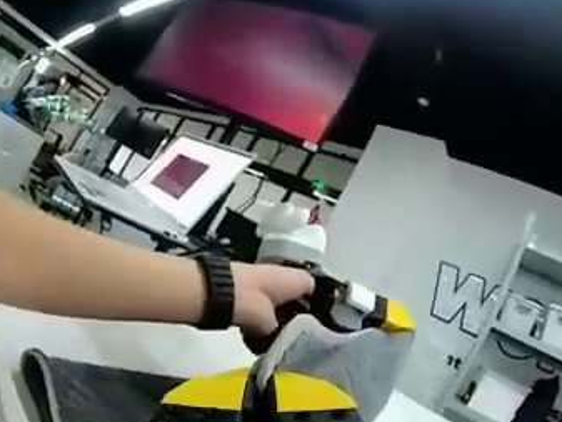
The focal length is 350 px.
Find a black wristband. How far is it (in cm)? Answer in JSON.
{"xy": [217, 317], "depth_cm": 28.3}
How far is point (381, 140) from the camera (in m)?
3.216
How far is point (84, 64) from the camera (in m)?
4.979
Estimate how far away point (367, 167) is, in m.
3.187
